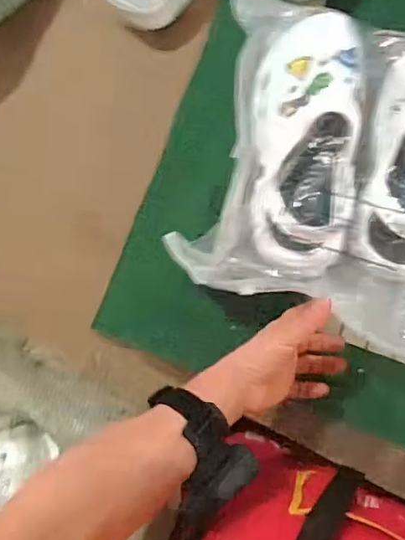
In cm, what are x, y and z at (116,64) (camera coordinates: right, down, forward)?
(-11.0, -26.8, 73.0)

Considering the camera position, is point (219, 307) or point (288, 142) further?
point (219, 307)

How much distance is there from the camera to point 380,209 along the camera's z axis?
476mm

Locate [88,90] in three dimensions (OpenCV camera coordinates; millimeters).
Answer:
(-147, -234, 733)

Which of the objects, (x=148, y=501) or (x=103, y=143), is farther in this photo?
(x=103, y=143)

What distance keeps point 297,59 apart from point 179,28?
0.21 meters

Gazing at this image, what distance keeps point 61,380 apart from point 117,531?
253 mm

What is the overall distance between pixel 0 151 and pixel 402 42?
1.610 feet

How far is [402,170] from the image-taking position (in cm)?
48.6

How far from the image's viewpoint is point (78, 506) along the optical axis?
1.060 feet

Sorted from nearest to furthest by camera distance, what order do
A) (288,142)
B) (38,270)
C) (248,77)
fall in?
(288,142)
(248,77)
(38,270)

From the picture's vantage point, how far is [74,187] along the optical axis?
762 mm

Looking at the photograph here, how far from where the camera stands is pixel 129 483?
1.134 feet

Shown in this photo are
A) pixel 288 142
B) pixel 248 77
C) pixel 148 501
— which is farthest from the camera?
pixel 248 77

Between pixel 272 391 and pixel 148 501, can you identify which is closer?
pixel 148 501

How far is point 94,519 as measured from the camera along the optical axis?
32.4cm

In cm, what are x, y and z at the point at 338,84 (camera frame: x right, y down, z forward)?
(12.6, -17.1, 50.1)

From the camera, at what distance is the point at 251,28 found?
0.58 meters

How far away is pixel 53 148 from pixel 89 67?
11.5cm

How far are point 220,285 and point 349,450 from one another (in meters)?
0.24

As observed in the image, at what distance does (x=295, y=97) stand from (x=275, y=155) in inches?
2.39

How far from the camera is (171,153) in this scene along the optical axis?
2.074ft

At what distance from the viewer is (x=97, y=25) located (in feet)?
2.31
